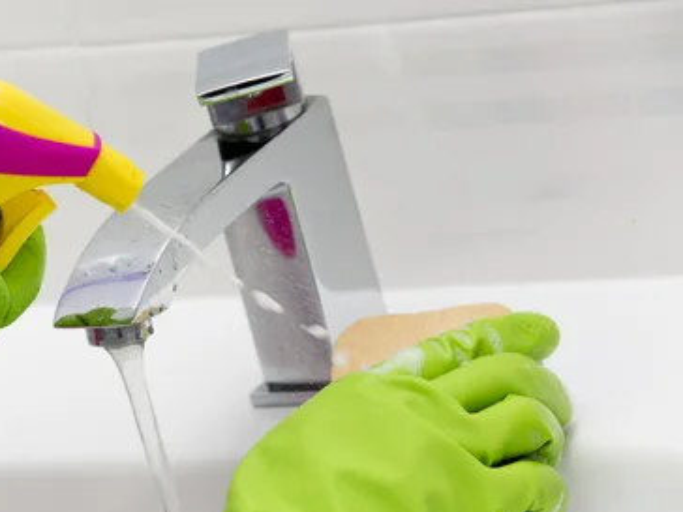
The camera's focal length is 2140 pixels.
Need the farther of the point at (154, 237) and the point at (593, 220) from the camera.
the point at (593, 220)
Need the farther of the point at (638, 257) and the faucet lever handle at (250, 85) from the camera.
the point at (638, 257)
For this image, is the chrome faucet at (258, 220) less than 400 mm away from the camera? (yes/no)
no
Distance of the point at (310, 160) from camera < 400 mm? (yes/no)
no
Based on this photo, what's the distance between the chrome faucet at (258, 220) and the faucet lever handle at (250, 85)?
roughly 74 mm
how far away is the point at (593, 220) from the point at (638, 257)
roughly 27 mm
